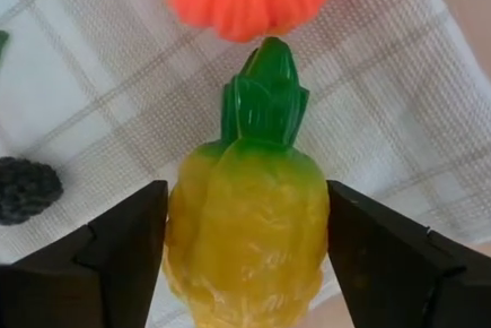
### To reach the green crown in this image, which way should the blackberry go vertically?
Up.

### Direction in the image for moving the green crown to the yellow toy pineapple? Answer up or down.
Down.

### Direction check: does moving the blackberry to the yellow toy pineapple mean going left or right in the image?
Right.

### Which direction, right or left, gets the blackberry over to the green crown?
Right.

